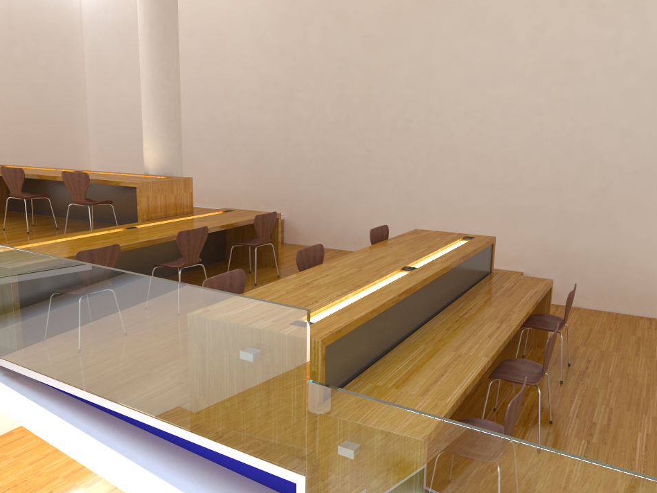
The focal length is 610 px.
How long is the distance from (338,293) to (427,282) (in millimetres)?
722

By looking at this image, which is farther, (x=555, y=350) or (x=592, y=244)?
(x=592, y=244)

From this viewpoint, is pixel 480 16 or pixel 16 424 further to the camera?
pixel 16 424

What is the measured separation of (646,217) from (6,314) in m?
5.73

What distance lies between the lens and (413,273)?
13.2 ft

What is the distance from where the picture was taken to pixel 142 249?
19.6 ft

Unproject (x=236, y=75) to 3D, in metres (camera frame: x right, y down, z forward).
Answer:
(-1.23, -2.29, 8.22)

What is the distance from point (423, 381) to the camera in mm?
3060

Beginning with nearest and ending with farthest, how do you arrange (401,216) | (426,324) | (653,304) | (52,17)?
(426,324)
(653,304)
(401,216)
(52,17)

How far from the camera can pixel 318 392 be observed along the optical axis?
2.62 m

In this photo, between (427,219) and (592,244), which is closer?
(592,244)

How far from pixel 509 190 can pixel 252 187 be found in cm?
345

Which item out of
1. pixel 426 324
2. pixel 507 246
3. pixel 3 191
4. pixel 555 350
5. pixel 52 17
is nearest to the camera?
pixel 426 324

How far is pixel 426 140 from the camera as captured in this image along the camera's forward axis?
7.09m

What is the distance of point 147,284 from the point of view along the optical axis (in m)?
3.13

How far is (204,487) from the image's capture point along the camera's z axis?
125 inches

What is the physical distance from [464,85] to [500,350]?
157 inches

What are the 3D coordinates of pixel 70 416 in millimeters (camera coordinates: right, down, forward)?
(-1555, 1026, 3703)

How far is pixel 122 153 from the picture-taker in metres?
9.45

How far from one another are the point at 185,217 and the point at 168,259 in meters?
0.46

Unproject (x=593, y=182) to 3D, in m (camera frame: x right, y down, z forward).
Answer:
(2.73, -0.66, 6.31)

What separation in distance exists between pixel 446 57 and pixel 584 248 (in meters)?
2.57

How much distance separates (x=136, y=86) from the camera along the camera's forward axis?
29.9ft
